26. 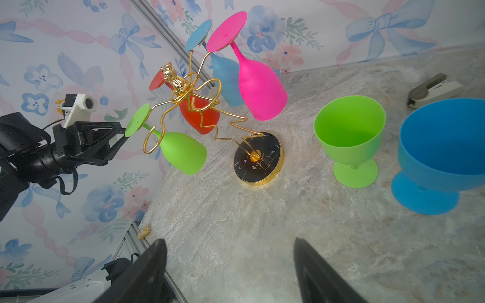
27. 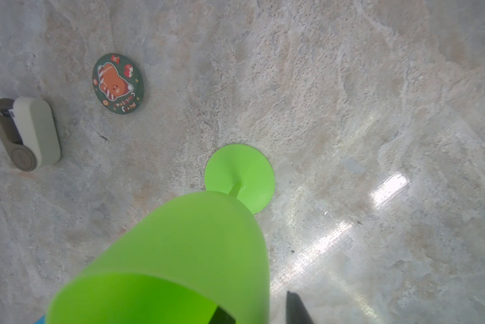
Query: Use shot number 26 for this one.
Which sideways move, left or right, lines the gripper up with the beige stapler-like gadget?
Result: Right
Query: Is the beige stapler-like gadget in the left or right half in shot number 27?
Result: Left
